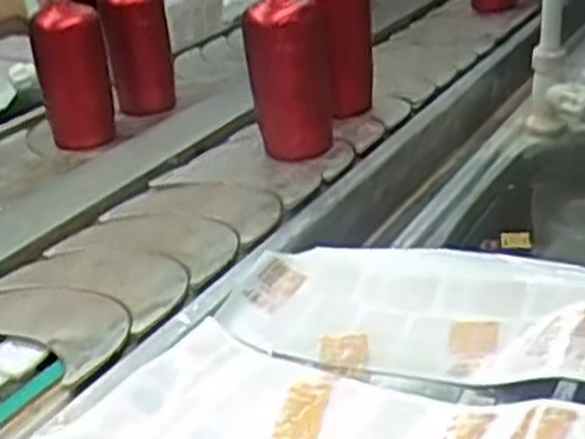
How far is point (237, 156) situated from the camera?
104.7cm

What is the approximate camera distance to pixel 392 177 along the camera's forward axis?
924 mm

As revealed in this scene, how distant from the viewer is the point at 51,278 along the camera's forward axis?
785 millimetres

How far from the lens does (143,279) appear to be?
74.7cm

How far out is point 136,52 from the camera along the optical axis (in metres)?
1.195

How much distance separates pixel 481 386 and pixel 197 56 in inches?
42.46

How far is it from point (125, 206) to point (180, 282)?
20.1 centimetres

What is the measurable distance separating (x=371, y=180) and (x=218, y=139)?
0.868ft

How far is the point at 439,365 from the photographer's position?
60.4 cm

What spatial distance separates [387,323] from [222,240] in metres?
0.200

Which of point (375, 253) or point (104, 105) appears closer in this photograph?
point (375, 253)

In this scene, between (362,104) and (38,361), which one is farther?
(362,104)

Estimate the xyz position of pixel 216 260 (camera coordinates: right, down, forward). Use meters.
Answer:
(-0.065, 0.035, 0.758)

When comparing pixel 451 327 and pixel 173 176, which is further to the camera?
pixel 173 176

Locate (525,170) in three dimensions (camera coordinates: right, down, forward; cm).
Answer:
(26.0, -5.5, 99.8)

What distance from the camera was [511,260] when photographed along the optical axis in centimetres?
68.6

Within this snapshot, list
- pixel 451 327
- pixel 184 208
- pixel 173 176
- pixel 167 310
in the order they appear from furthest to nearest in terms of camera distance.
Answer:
pixel 173 176 > pixel 184 208 > pixel 167 310 > pixel 451 327

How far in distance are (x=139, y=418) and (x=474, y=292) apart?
0.861 ft

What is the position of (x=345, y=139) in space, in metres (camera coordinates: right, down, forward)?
(0.064, -0.096, 1.059)

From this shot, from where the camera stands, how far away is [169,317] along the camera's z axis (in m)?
0.687

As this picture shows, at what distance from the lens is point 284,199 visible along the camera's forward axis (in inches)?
34.19

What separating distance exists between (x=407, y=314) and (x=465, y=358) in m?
0.075

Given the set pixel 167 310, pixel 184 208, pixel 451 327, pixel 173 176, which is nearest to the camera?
pixel 451 327
